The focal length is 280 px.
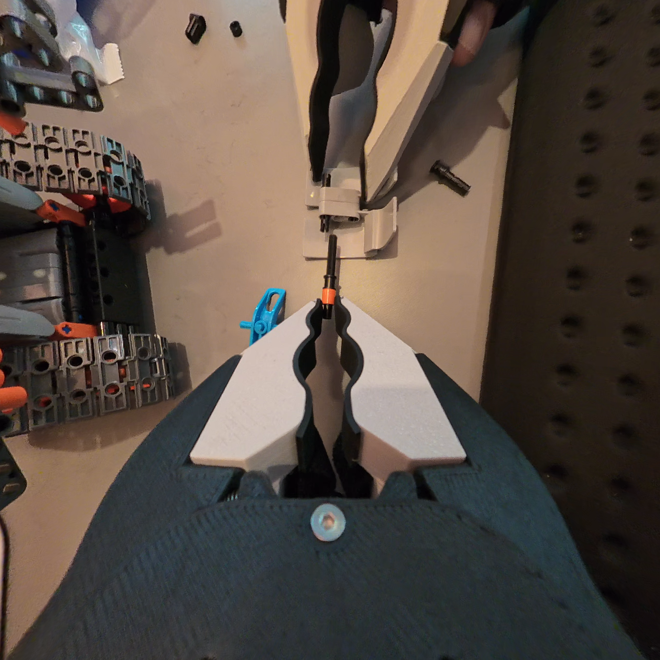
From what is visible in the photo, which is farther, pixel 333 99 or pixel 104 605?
pixel 333 99

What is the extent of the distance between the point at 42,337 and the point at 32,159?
8.9 centimetres

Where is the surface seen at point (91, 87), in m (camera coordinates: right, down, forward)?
(-0.094, -0.096, 0.109)

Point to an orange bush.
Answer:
(327, 296)

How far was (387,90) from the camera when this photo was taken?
0.115 meters

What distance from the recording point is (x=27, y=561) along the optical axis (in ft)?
0.600

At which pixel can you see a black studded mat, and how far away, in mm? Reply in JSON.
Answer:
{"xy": [589, 285], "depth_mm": 123}

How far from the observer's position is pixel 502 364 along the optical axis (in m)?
0.133

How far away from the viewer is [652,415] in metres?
0.114

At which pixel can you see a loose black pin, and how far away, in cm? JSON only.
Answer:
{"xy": [450, 178], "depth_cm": 15.3}

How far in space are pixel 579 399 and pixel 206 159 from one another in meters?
0.249

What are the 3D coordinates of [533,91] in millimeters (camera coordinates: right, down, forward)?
(103, -121, 141)

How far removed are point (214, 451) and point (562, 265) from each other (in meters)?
0.157

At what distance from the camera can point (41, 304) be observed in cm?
14.1

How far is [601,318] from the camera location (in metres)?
0.121

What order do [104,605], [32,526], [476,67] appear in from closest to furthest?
1. [104,605]
2. [476,67]
3. [32,526]

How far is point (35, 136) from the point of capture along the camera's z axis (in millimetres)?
141

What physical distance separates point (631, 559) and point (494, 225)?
157mm

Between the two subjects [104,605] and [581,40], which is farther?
[581,40]

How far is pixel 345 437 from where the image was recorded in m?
0.077

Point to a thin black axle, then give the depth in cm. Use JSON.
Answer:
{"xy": [330, 255], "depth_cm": 15.2}

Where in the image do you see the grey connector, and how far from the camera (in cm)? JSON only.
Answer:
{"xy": [337, 203], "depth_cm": 15.4}
